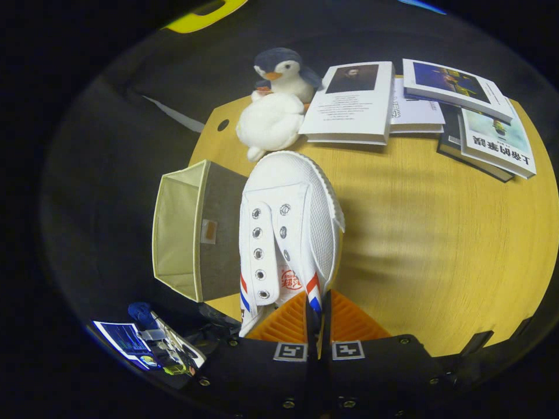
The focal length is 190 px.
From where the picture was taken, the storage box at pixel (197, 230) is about 28.7 centimeters away.
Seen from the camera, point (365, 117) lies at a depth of 26.7 centimeters.
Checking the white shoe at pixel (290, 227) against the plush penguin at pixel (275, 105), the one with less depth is the white shoe.
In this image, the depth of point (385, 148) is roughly 32.3 centimeters.
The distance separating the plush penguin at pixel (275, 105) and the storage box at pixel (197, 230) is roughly 31.7 centimeters.
